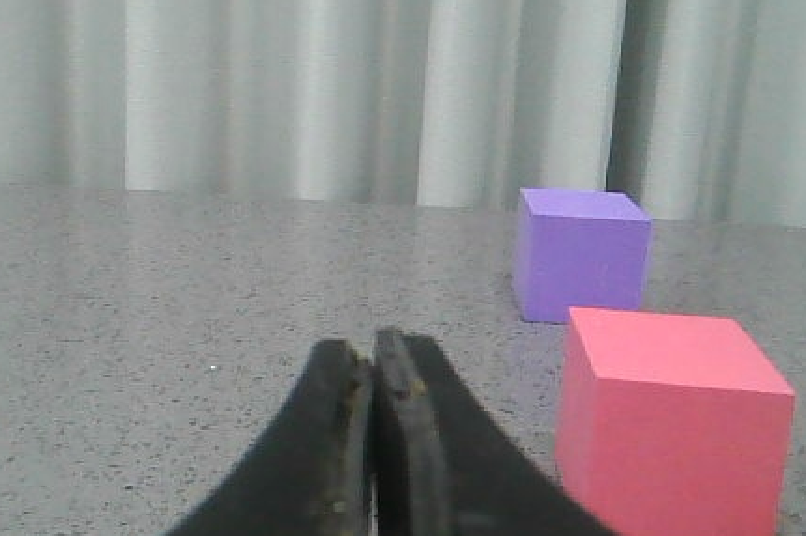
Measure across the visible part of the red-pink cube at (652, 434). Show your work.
Actual span ≈ 7.7 cm
Edge pixels: (558, 425), (789, 448)
Span in the image = √((789 - 558)² + (448 - 425)²) = 232 px
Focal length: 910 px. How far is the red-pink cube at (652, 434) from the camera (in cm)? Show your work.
Depth = focal length · actual span / span in the image = 910 · 7.7 / 232 = 30.2 cm
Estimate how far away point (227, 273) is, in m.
0.543
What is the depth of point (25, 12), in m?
0.713
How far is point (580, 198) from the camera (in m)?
0.511
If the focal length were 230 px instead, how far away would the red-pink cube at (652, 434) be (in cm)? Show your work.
Depth = focal length · actual span / span in the image = 230 · 7.7 / 232 = 7.6 cm
